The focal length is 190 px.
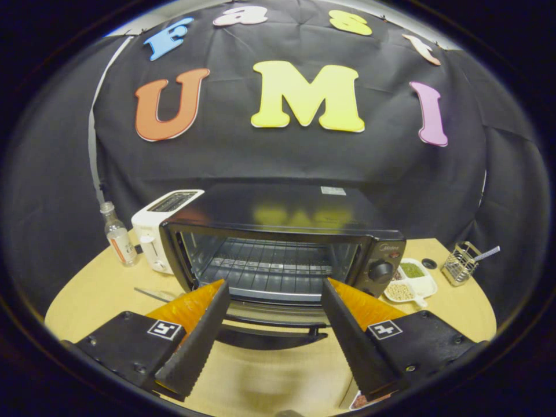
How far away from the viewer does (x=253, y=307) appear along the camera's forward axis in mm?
289

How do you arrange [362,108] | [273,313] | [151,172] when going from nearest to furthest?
[273,313] → [362,108] → [151,172]

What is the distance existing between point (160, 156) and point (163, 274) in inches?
17.05

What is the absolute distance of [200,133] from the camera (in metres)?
0.500

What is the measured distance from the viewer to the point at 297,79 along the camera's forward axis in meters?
0.441

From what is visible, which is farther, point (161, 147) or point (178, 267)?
point (161, 147)

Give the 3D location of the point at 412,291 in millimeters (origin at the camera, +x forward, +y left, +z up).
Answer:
(280, -291, -203)

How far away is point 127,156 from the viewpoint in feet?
1.642

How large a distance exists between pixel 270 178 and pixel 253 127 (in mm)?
185

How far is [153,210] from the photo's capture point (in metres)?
0.341

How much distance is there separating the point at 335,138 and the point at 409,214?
0.413 meters

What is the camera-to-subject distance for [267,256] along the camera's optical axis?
381 mm

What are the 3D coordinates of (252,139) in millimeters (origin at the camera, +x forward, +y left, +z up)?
(510, 74, 233)

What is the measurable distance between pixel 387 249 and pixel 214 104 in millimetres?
611

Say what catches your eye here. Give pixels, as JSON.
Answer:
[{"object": "wooden table", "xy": [260, 376]}]

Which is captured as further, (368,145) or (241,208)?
(368,145)

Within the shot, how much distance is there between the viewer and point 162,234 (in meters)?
0.226

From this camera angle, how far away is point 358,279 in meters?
0.224
